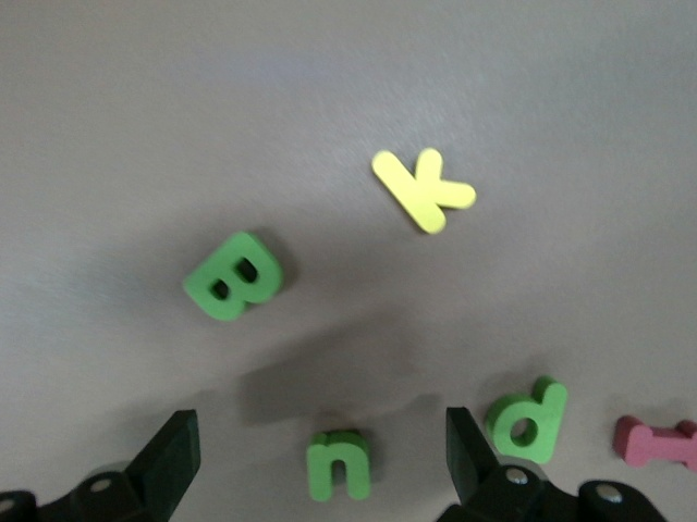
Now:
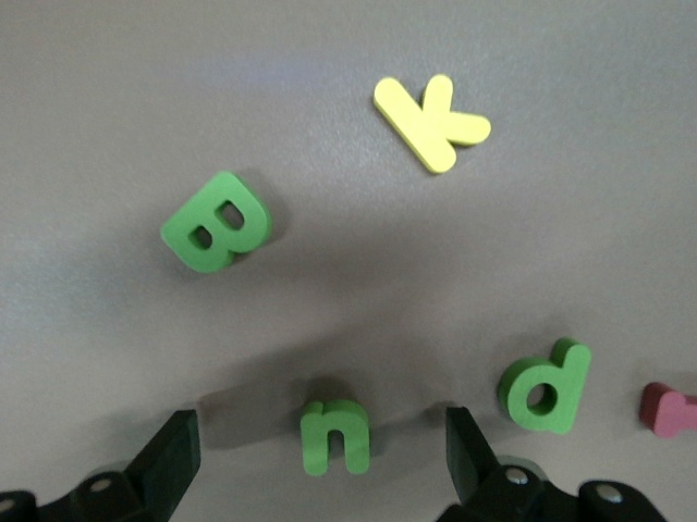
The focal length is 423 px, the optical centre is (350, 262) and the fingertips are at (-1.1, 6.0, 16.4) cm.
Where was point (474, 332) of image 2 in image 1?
[463, 370]
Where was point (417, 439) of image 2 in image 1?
[413, 468]
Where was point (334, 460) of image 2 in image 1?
[337, 487]
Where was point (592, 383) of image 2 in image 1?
[570, 416]
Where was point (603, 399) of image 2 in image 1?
[580, 431]
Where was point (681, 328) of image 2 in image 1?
[648, 367]
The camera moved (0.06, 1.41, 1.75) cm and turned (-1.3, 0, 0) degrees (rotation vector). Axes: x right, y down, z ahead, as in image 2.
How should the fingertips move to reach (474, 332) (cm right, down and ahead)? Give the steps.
Match in image 1: (463, 370)
Lens distortion: small
With the camera's turn undone = (463, 370) rotated by (1.3, 0, 0) degrees = (462, 360)
Shift in y = 360 - 332 = 28 px
Pixels from centre = 360 - 262 = 98 px
Depth = (focal length * move down - pixels from centre * move ahead) / shift = (423 * 1.41 - 98 * 1.75) / 28 = (596.43 - 171.5) / 28 = 424.93 / 28 = 15.2 cm
Right of the camera = (x - centre x) * depth / focal length = (474 - 350) * 15.2 / 423 = 4.5 cm
Down from the camera = (y - centre y) * depth / focal length = (332 - 262) * 15.2 / 423 = 2.5 cm
Offset = (right, down, depth) - fingertips = (4.5, 2.5, 15.2) - (-1.1, 6.0, 16.4) = (5.6, -3.5, -1.2) cm
Would the fingertips close on that exact spot? no
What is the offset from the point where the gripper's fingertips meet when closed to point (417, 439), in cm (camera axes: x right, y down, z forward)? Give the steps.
Match in image 1: (413, 468)
Lens distortion: small
With the camera's turn undone = (413, 468) rotated by (1.3, 0, 0) degrees = (412, 456)
Shift in y = 456 - 439 = 17 px
Pixels from centre = 456 - 262 = 194 px
Depth = (focal length * move down - pixels from centre * move ahead) / shift = (423 * 1.41 - 194 * 1.75) / 17 = (596.43 - 339.5) / 17 = 256.93 / 17 = 15.1 cm
Right of the camera = (x - centre x) * depth / focal length = (417 - 350) * 15.1 / 423 = 2.4 cm
Down from the camera = (y - centre y) * depth / focal length = (439 - 262) * 15.1 / 423 = 6.3 cm
Offset = (right, down, depth) - fingertips = (2.4, 6.3, 15.1) - (-1.1, 6.0, 16.4) = (3.5, 0.3, -1.3) cm
Would the fingertips close on that exact spot? maybe
